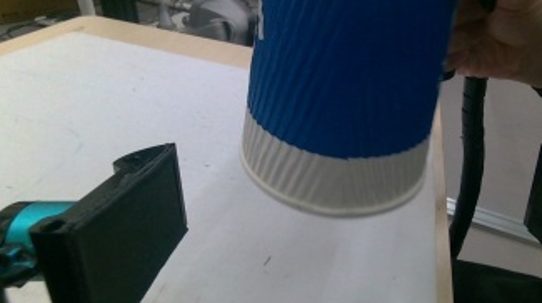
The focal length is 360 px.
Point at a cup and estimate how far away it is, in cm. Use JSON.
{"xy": [357, 7], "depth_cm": 9.4}
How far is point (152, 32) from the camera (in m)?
0.56
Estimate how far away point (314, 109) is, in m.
0.11
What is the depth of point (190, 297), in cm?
21.5
